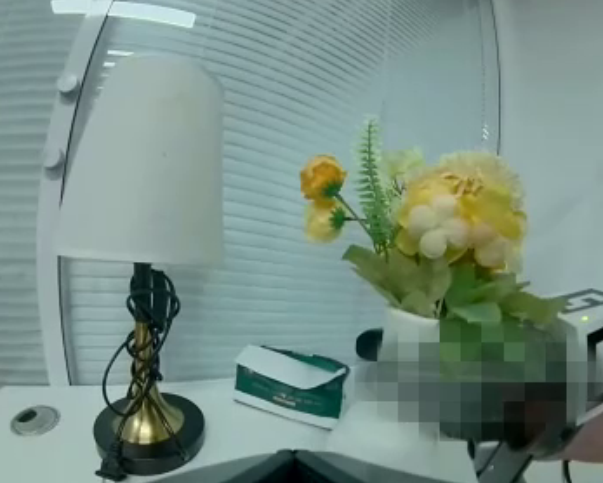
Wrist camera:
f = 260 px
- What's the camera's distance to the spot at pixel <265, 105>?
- The picture puts the spot at pixel <265, 105> at a depth of 445 millimetres.
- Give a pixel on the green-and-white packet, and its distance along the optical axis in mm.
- <292, 383>, 296 millimetres
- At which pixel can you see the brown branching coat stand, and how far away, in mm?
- I don't see any brown branching coat stand in this image.
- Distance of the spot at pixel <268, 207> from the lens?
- The spot at pixel <268, 207> sits 450 millimetres from the camera.
